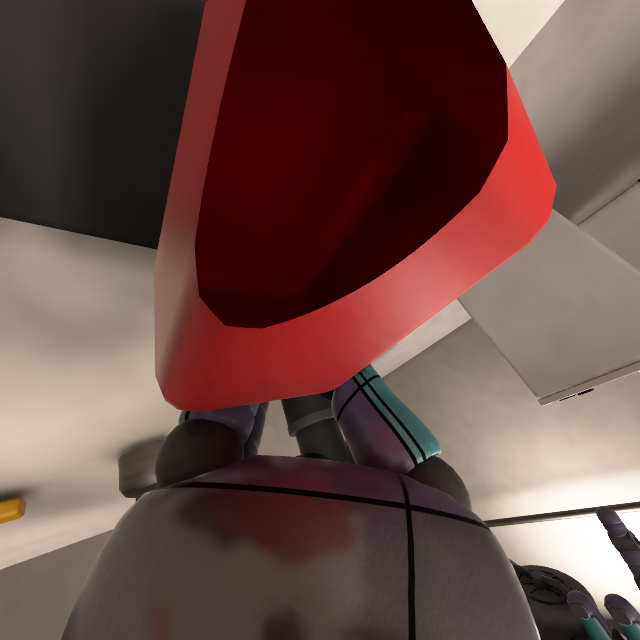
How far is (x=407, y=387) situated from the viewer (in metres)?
3.508

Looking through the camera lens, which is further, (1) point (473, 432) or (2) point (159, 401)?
(1) point (473, 432)

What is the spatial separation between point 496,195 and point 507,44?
0.083 metres

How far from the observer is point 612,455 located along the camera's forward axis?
2.049 m

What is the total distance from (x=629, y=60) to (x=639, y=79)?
171 millimetres

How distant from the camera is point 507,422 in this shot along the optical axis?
2.603 metres

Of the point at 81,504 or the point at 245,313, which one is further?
the point at 81,504

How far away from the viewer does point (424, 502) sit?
0.108ft

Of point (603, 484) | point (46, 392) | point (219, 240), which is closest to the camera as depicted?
point (219, 240)

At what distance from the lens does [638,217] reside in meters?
1.671

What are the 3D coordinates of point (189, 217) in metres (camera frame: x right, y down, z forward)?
(-0.010, -0.008, 0.019)

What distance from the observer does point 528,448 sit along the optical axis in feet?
8.070

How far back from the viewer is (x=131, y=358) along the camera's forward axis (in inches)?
4.36

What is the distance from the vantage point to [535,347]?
1.424 metres

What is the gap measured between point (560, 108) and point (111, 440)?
67.34 inches

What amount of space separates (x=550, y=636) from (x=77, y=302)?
0.479 meters

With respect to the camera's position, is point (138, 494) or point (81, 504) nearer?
point (138, 494)

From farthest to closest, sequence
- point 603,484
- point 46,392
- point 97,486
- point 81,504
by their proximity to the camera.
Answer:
point 603,484, point 81,504, point 97,486, point 46,392

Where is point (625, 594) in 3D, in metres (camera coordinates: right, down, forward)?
(2.405, 2.161, 1.953)

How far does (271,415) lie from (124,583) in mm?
2830

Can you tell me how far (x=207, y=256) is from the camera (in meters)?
0.045

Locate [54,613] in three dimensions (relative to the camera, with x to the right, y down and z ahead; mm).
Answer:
(-1394, 1541, 1302)

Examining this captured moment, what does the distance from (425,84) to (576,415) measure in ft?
10.788
